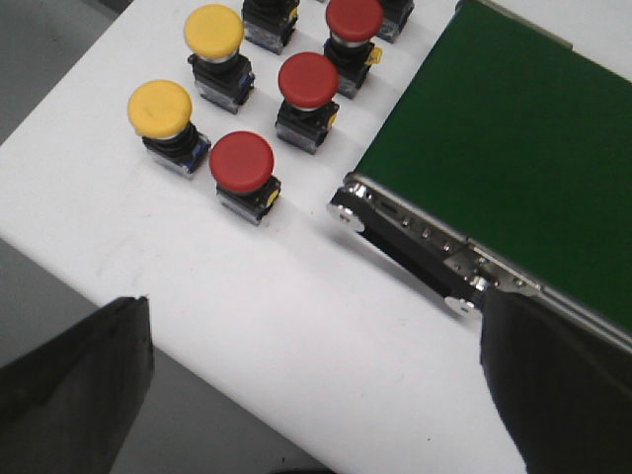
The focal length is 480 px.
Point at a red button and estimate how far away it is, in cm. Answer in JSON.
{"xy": [308, 76], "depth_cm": 30.2}
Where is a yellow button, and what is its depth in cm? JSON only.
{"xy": [159, 106], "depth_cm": 29.2}
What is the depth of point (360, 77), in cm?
36.4
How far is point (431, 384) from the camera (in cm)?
32.6
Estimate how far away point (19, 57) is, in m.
1.223
